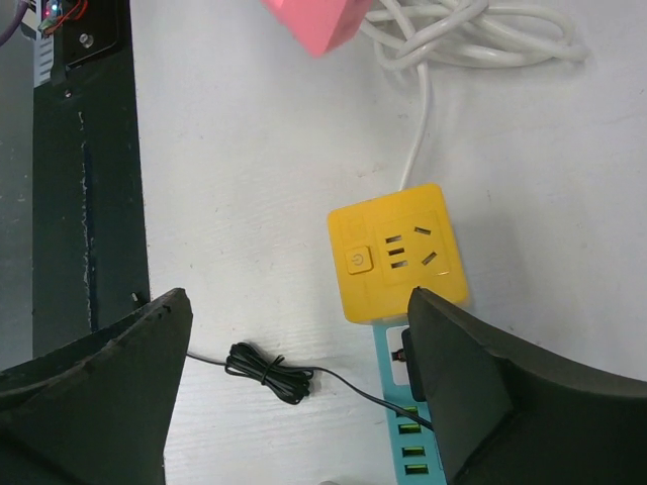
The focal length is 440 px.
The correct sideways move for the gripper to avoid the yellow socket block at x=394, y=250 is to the left.
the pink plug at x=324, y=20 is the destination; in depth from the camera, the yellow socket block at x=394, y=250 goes closer
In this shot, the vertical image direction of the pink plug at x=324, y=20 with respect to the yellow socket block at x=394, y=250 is up.
